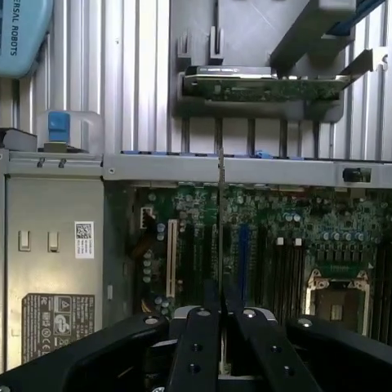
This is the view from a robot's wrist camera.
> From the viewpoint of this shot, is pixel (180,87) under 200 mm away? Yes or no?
No
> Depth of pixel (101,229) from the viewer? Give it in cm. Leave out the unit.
21.8
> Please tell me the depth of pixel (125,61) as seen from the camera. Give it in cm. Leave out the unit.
37.8
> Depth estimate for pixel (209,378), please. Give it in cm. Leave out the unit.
7.2
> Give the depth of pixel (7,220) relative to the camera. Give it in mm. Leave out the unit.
213
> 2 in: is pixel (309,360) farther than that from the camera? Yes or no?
Yes
